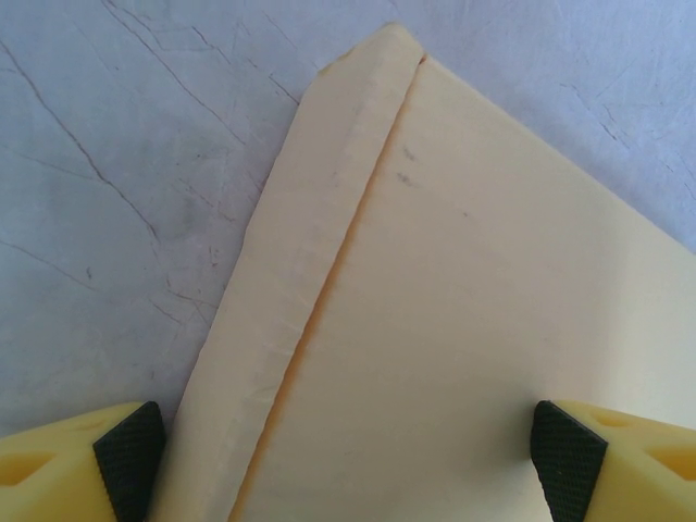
depth reading for the point at [608, 215] = 9.6 cm
depth at the point at [164, 45] = 8.4 cm
depth reading for the point at [308, 432] = 7.0 cm
lens-to-point at [619, 271] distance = 9.7 cm
camera depth of the point at [21, 165] = 7.8 cm
camera range to the point at [427, 442] = 8.1 cm
sensor-to-point at [96, 17] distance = 7.9 cm
